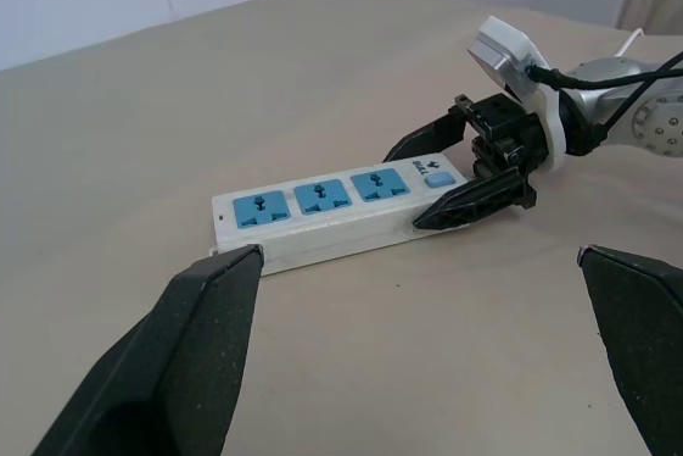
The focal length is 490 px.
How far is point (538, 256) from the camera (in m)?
0.33
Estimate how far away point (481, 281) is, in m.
0.31
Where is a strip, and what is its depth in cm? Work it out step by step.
Pixel: (339, 200)
Endpoints: (217, 240), (441, 195)
Size in the image = √((441 − 217)² + (240 − 195)²) = 228 px
Actual size ≈ 15.2 cm
Depth = focal length × actual size / size in the image = 490 × 15.2 / 228 = 32.7 cm
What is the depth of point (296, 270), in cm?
32.2
